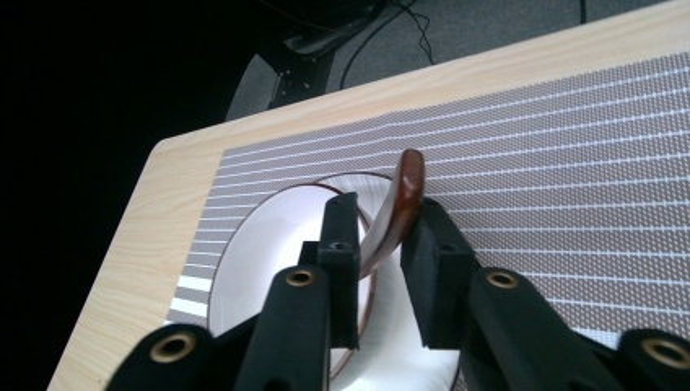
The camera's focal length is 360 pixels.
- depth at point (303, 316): 5.9 cm
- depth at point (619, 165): 18.8 cm
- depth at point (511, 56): 25.3 cm
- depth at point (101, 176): 97.0 cm
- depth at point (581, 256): 18.1 cm
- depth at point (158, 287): 38.5 cm
